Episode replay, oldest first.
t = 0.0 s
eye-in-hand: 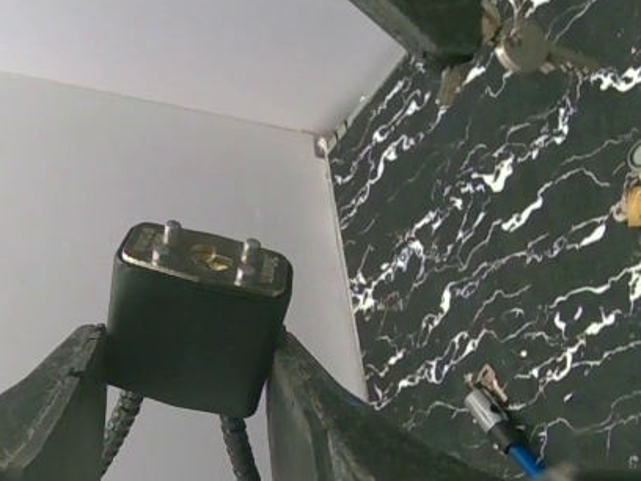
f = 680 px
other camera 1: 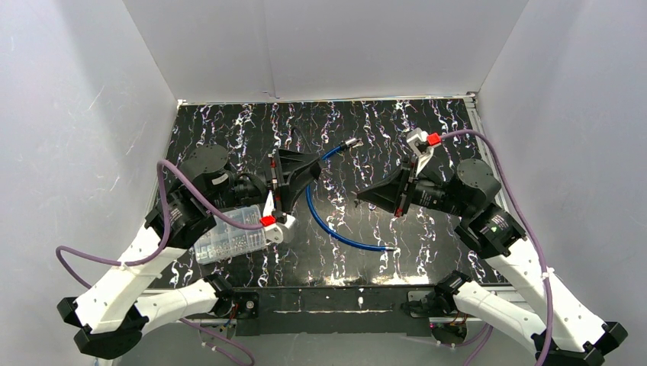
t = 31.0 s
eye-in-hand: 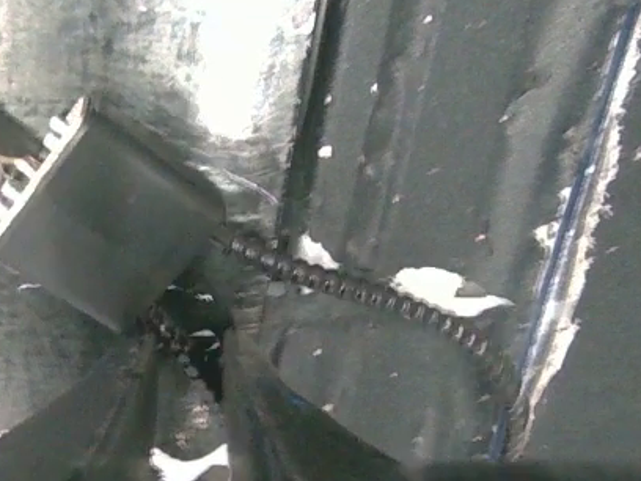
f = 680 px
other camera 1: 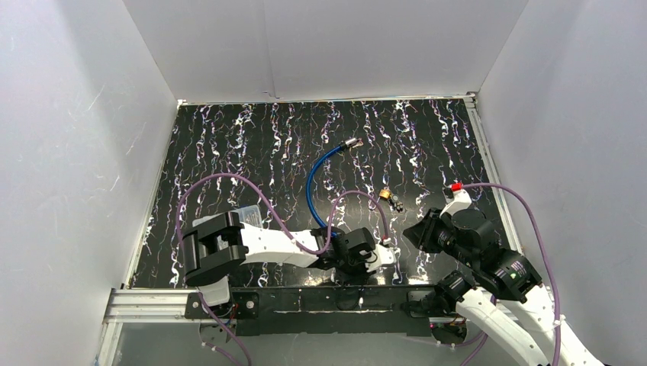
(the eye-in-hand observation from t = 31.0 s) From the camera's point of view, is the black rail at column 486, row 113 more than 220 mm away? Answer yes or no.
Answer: No.
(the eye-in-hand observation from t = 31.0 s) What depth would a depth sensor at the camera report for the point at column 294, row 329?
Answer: 157 mm.
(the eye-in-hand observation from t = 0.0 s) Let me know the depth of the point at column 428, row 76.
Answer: 834 mm.
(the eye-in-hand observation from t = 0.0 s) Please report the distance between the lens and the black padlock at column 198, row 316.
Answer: 124 mm.
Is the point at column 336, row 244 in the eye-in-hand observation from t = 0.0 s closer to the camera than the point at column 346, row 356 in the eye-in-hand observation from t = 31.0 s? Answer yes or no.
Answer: No.
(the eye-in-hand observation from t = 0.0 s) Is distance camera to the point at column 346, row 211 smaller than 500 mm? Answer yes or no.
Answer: No.
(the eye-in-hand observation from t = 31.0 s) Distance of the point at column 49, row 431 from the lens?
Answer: 82 mm.
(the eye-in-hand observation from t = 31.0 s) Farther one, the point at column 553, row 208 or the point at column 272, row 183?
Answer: The point at column 553, row 208.
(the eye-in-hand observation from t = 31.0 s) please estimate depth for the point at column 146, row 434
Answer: 134 mm.
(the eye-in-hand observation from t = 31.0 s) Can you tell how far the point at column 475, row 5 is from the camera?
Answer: 146 mm.
